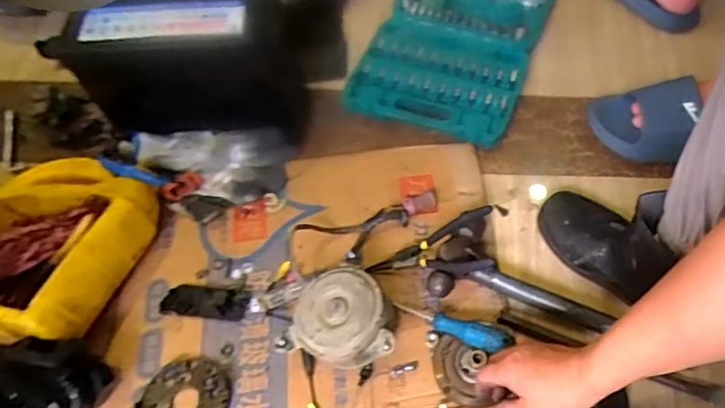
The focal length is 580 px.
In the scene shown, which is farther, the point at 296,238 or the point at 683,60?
the point at 683,60

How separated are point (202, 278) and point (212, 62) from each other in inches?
10.62

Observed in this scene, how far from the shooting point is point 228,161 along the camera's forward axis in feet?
2.790

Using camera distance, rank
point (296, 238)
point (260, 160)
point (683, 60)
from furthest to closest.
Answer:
point (683, 60)
point (260, 160)
point (296, 238)

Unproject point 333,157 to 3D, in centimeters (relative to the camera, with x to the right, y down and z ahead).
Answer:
(-3.5, -6.8, 86.8)

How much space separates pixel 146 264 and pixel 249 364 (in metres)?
0.190

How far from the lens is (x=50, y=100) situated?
0.969m

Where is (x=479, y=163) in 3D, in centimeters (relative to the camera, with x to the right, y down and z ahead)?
(17.5, -6.0, 83.9)

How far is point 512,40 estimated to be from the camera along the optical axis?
0.981m

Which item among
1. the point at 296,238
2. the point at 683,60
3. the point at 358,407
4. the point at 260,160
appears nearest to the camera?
the point at 358,407

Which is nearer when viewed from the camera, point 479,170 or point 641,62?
point 479,170

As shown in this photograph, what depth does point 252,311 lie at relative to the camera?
0.749 metres

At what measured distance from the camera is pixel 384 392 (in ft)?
2.208

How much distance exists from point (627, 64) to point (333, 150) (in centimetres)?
63.6

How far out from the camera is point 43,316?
2.224ft

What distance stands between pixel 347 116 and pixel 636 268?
0.500 m

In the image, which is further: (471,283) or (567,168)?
(567,168)

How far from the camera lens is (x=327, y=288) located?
2.222 feet

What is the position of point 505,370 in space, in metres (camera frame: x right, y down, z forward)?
(0.139, 0.161, 0.548)

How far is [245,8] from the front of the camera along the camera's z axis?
739 millimetres

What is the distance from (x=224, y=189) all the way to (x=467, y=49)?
17.65 inches

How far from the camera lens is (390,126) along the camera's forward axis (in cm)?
90.1
